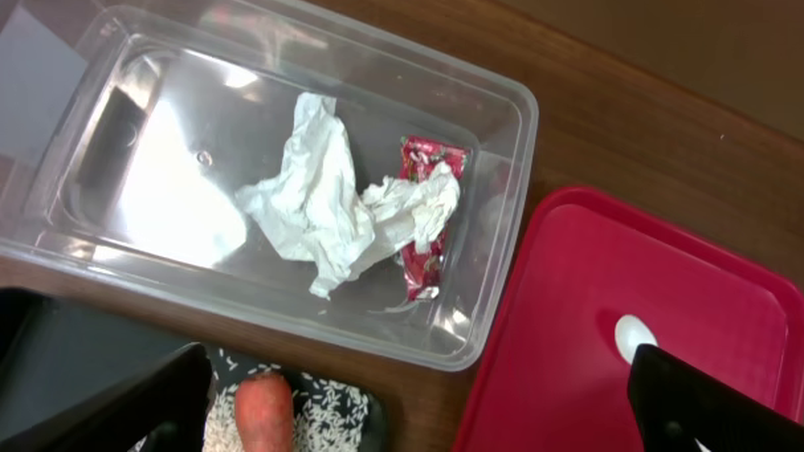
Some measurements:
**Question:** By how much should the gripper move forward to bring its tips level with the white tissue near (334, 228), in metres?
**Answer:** 0.197 m

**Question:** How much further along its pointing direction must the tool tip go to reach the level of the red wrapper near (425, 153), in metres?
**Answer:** 0.262 m

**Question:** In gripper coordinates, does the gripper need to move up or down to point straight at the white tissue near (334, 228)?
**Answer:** Down

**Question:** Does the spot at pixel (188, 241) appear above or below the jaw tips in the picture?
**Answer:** Above

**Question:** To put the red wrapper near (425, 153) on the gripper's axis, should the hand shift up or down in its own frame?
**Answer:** Down

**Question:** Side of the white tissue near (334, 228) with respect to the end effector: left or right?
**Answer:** Left

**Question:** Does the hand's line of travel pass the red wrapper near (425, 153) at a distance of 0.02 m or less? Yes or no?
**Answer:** No

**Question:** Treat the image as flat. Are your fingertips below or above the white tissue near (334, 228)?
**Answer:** Below

